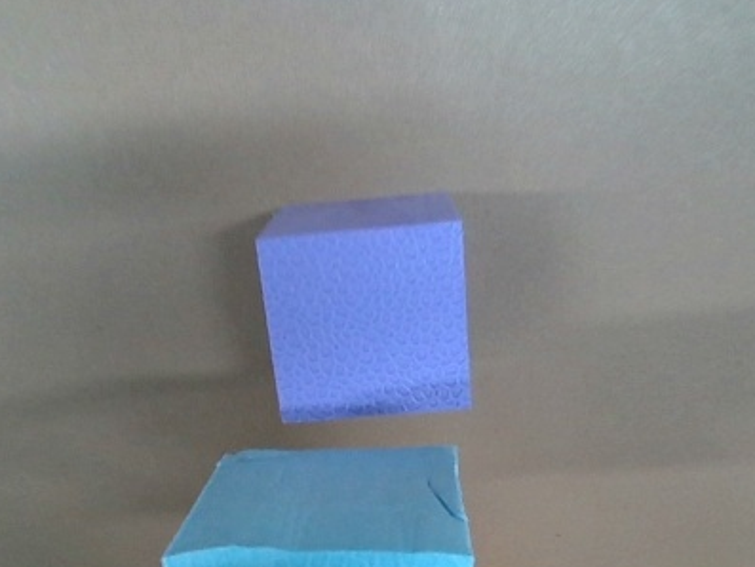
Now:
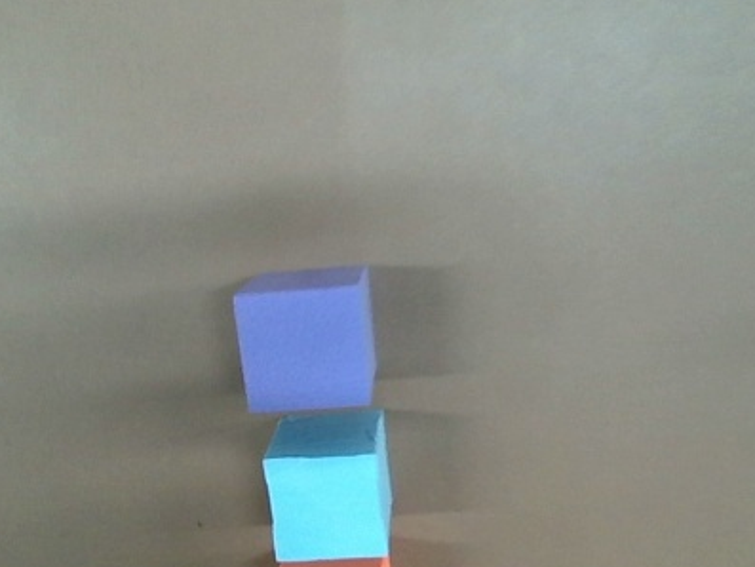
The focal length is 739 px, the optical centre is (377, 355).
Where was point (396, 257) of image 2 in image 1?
[490, 179]
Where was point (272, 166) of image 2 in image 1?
[304, 36]
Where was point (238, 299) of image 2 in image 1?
[265, 245]
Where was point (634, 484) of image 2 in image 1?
out of view
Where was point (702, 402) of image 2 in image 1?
out of view
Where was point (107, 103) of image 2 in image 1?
out of view
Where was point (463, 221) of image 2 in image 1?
[594, 122]
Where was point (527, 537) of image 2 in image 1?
out of view
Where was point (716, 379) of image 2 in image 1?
out of view
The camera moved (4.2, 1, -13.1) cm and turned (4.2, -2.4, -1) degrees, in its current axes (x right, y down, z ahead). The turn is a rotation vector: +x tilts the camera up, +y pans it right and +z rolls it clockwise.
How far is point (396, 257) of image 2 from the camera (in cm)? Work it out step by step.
Same point in image 1: (490, 179)
Lens distortion: small
With the camera's turn undone = (490, 179) rotated by (-4.2, 2.4, 1) degrees = (523, 237)
Shift in x = 523 - 396 = 127 px
Pixels from centre = 523 - 377 = 146 px
Depth = (focal length * move right - pixels from centre * move ahead) / shift = (739 * 4.2 - 146 * (-13.1)) / 127 = (3103.8 - (-1912.6)) / 127 = 5016.4 / 127 = 39.5 cm
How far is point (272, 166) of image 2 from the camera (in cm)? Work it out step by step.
Same point in image 1: (304, 36)
Lens distortion: small
With the camera's turn undone = (304, 36) rotated by (-4.2, 2.4, 1) degrees = (342, 98)
Shift in x = 342 - 272 = 70 px
Pixels from centre = 342 - 377 = -35 px
Depth = (focal length * move right - pixels from centre * move ahead) / shift = (739 * 4.2 - (-35) * (-13.1)) / 70 = (3103.8 - 458.5) / 70 = 2645.3 / 70 = 37.8 cm
